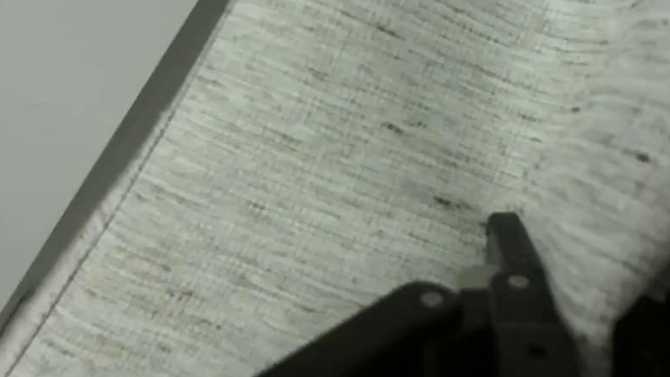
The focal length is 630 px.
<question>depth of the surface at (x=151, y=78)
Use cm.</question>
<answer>approximately 117.4 centimetres</answer>
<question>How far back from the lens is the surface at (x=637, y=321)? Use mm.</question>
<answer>approximately 103 millimetres</answer>
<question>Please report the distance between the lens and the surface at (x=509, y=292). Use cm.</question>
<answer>approximately 12.1 centimetres</answer>
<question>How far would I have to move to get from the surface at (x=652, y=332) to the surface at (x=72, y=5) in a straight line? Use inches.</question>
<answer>approximately 46.3 inches</answer>
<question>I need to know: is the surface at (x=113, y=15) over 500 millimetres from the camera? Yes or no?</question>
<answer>yes</answer>
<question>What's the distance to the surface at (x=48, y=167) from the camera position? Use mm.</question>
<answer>approximately 1191 millimetres</answer>
